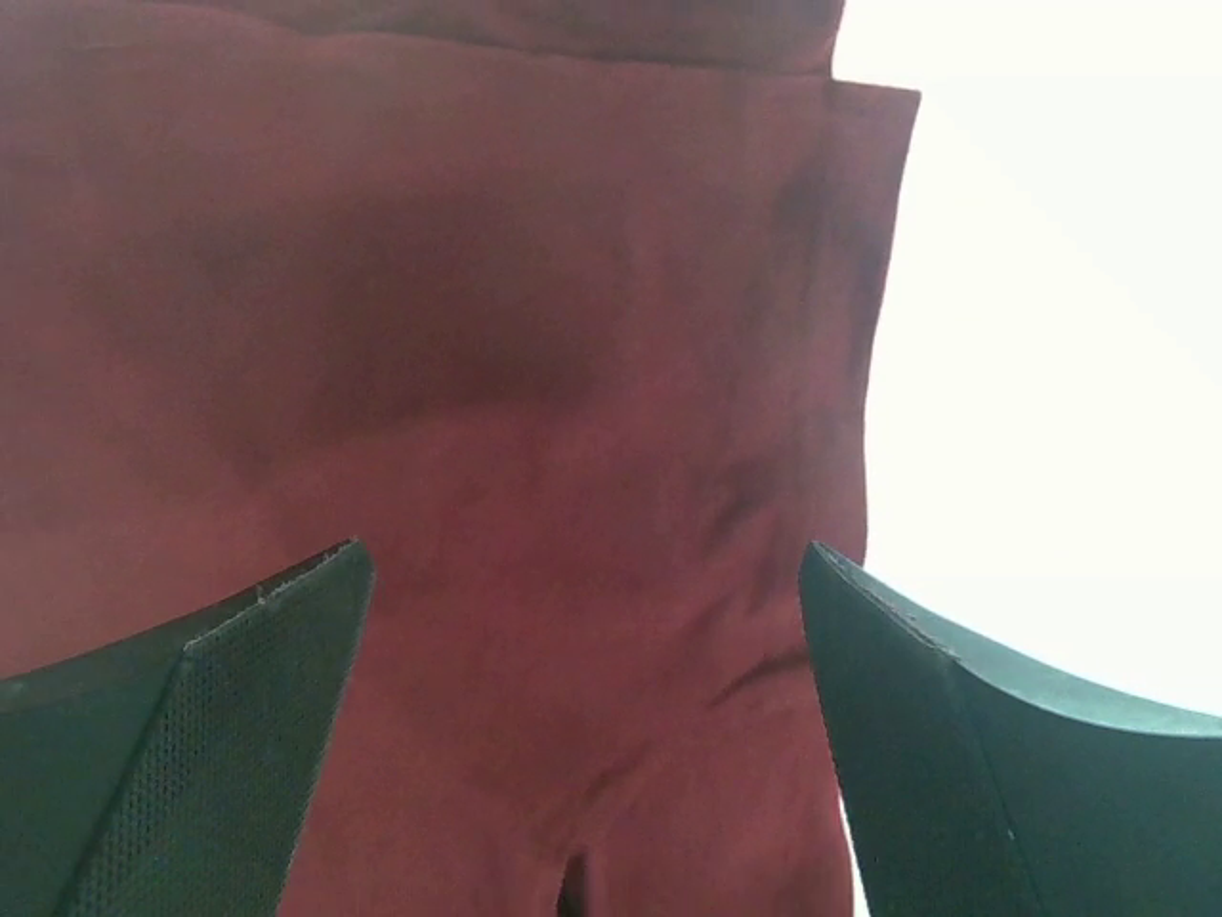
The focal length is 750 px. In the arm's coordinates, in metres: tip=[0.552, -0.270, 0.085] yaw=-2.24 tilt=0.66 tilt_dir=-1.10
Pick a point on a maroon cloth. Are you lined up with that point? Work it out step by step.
Maroon cloth: at (499, 291)
Spot straight below the gripper: (531, 478)
Gap right in the image ≈ -0.007 m
Gap up in the image ≈ 0.047 m
Image right, in the arm's axes = (cos(yaw), sin(yaw)) = (cos(-2.24), sin(-2.24)) = (-0.620, -0.784)
Image up, in the arm's axes = (-sin(yaw), cos(yaw)) = (0.784, -0.620)
Move = gap right * image right + gap up * image up = -0.007 * (-0.620, -0.784) + 0.047 * (0.784, -0.620) = (0.041, -0.024) m
Goal = tip + move = (0.552, -0.270) + (0.041, -0.024) = (0.593, -0.294) m
Length of the move = sqrt(0.041^2 + (-0.024)^2) = 0.048 m
Lined up (within 0.02 m)? 0.048 >= 0.02, so no
